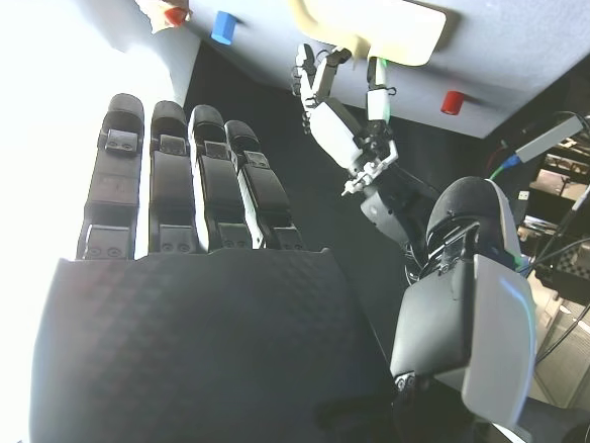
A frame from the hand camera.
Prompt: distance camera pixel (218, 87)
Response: The camera sees pixel (218, 87) at a depth of 30.2 in.

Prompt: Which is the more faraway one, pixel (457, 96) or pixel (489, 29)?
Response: Out of pixel (457, 96) and pixel (489, 29), the one further from the camera is pixel (457, 96).

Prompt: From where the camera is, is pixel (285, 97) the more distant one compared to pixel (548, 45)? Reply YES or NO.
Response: YES

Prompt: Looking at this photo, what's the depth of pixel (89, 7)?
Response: From the lens, pixel (89, 7) is about 18.1 in away.

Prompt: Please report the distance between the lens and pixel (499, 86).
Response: The estimated depth of pixel (499, 86) from the camera is 18.5 in.

